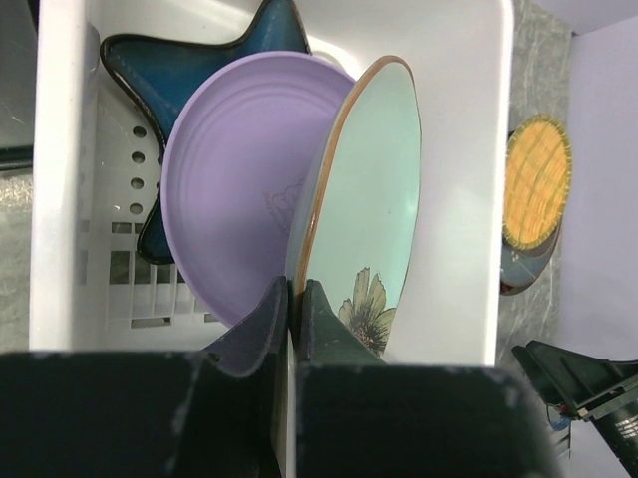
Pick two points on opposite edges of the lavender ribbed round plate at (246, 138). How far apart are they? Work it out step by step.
True span ≈ 16.3 cm
Edge pixels: (194, 293), (282, 52)
Apparent span = sqrt((282 - 194)^2 + (293 - 52)^2) = 257 px
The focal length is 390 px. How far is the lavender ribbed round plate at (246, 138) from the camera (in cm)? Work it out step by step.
Depth = focal length * true span / apparent span = 390 * 16.3 / 257 = 24.7 cm
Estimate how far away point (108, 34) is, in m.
0.267
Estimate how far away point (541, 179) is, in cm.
54.4
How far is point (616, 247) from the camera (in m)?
0.671
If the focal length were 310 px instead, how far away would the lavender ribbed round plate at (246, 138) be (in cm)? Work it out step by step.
Depth = focal length * true span / apparent span = 310 * 16.3 / 257 = 19.7 cm
